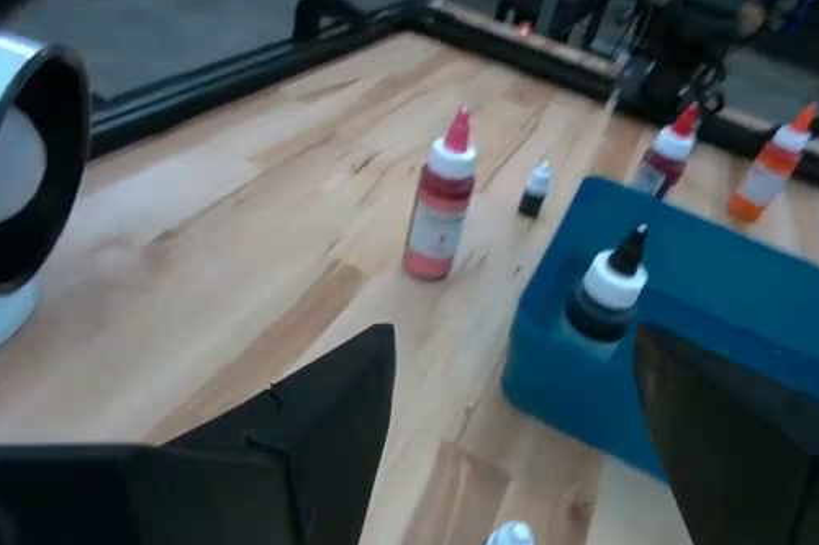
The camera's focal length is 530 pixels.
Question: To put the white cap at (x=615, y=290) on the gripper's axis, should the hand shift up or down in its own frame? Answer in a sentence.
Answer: It's down in the gripper's frame.

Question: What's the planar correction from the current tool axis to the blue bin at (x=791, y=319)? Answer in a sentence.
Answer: Move the gripper 23 centimetres right and 12 centimetres down.

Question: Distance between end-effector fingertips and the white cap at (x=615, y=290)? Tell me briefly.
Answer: Something like 16 centimetres.

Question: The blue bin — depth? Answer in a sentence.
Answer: The camera is 39 centimetres from the blue bin.

